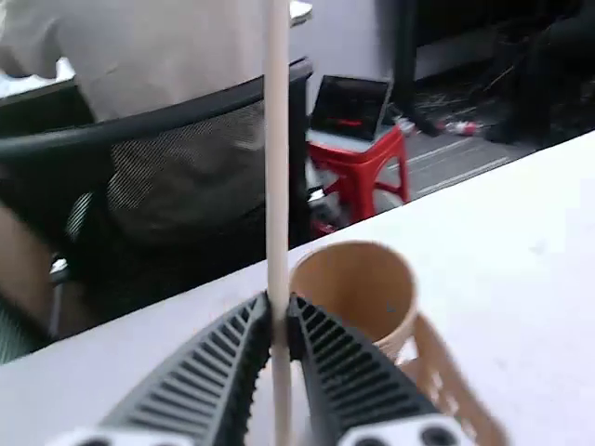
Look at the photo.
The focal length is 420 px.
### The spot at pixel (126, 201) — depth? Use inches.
24.9

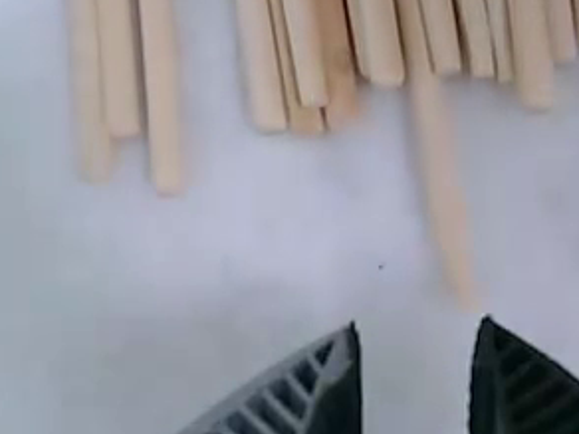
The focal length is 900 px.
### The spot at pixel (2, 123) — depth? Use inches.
8.3

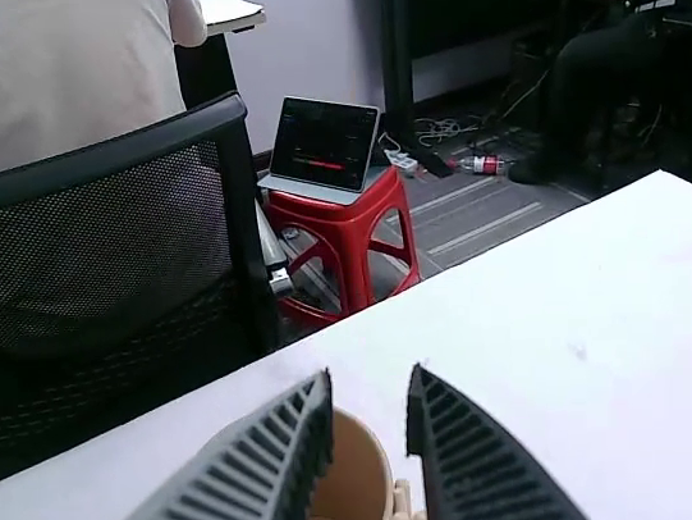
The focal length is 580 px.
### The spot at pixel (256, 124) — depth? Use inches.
80.4

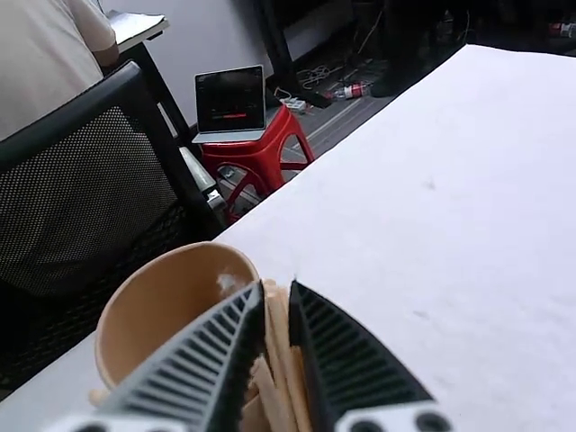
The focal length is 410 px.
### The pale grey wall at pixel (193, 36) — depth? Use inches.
72.8

